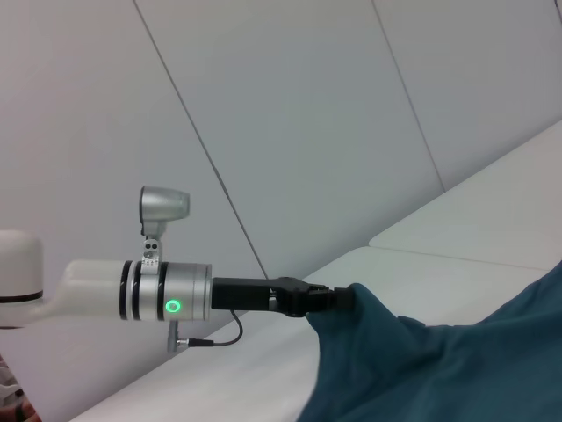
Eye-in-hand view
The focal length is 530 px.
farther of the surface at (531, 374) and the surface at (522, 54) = the surface at (522, 54)
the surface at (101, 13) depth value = 77cm
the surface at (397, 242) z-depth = 86cm
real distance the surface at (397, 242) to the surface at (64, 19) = 59cm
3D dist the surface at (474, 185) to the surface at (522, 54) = 30cm
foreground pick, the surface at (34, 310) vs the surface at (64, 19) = the surface at (34, 310)
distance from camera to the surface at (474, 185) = 96cm
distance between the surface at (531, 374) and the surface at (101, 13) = 71cm
